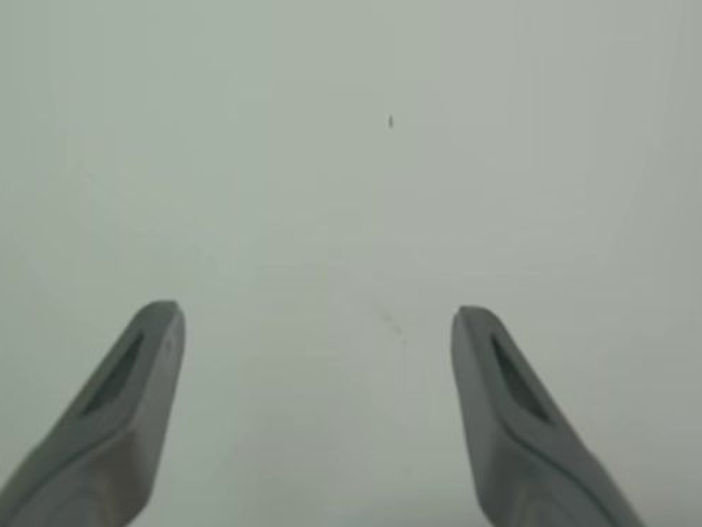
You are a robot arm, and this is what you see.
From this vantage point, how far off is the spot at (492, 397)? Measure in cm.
8.9 cm
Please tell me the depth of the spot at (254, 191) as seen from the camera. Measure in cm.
53.8 cm
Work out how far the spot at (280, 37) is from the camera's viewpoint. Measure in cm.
49.4 cm
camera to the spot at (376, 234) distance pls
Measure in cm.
54.2 cm
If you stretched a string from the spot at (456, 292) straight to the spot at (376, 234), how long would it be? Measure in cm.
8.0 cm
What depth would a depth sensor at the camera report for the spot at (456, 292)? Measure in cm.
55.3 cm
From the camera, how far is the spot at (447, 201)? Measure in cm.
52.8 cm
